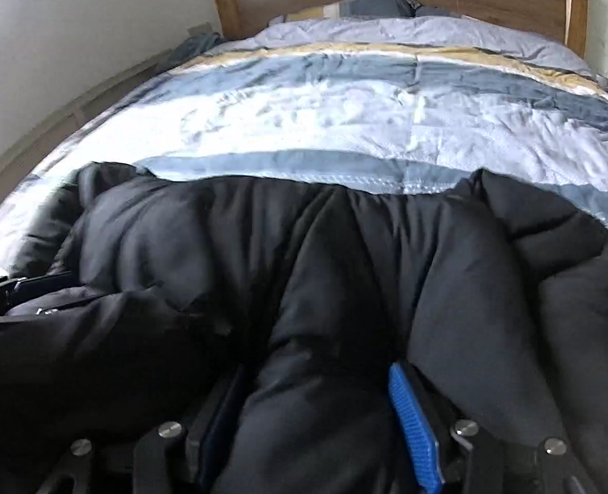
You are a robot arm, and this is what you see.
I need to know: is the spot at (466,332) over 5 centimetres from the camera?
Yes.
If you measured from the camera, would the spot at (368,289) or the spot at (482,281) be closer?
The spot at (482,281).
What's the depth to the spot at (448,61)? I need it in cm. Write numbers in words.
Seventy-three centimetres.
From the camera's point of view, is the spot at (298,73) more than 30 centimetres away?
Yes.
What's the z-distance of the spot at (493,378) from the camera? I need it in cm. Write numbers in words.
Eight centimetres.
depth from camera for the spot at (353,40)
I need it in cm. Write numbers in words.
One hundred centimetres.
